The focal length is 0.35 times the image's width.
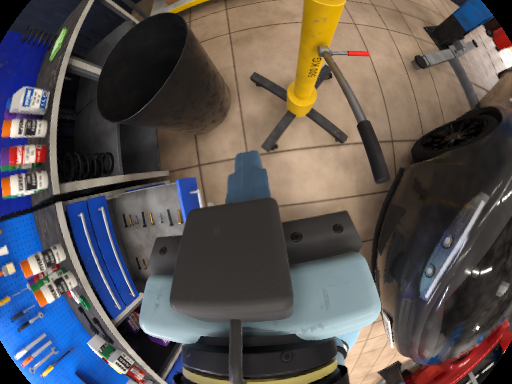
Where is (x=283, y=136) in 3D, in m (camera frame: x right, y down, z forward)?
(0.167, -0.337, 1.040)

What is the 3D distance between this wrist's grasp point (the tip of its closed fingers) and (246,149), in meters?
0.961

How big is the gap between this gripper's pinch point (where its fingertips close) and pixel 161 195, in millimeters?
668

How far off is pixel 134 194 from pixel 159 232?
222 millimetres

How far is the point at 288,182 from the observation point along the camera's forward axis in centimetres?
108.0

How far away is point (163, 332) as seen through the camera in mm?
45

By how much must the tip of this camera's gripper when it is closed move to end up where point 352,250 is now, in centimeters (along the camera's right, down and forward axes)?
(4.3, 4.7, -9.6)

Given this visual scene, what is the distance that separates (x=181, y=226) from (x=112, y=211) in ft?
1.538

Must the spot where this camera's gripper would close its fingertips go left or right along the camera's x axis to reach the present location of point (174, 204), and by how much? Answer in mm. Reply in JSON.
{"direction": "left", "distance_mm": 333}

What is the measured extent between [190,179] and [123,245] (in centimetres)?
63.8

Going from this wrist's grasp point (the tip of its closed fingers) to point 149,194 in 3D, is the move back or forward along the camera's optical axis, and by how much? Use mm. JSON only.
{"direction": "forward", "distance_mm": 545}

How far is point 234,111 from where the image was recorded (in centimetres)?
105.7

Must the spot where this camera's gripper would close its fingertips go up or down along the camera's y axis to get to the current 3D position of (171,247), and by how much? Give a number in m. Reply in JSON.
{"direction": "down", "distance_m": 0.050}

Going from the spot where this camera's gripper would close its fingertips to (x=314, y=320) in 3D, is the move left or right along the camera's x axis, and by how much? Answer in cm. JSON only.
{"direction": "right", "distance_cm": 2.3}

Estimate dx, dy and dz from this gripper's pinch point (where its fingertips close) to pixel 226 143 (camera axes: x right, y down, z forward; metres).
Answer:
(-0.182, -0.285, 0.941)

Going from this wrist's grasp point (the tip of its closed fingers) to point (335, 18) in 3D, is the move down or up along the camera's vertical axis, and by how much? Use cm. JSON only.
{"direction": "up", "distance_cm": 31.7}

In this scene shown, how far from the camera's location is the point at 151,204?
70.7 cm

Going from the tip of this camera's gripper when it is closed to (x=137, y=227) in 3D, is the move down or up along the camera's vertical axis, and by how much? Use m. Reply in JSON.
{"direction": "down", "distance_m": 0.202}

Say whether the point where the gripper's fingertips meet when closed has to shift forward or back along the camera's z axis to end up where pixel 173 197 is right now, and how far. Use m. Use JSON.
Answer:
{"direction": "forward", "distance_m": 0.526}

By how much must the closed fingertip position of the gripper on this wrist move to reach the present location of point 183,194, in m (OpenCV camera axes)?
(-0.236, 0.032, 0.404)
